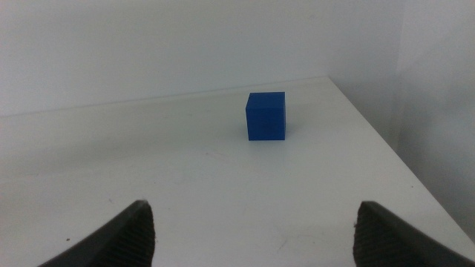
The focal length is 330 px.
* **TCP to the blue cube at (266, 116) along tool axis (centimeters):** 31.4
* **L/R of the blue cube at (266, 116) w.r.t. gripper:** right
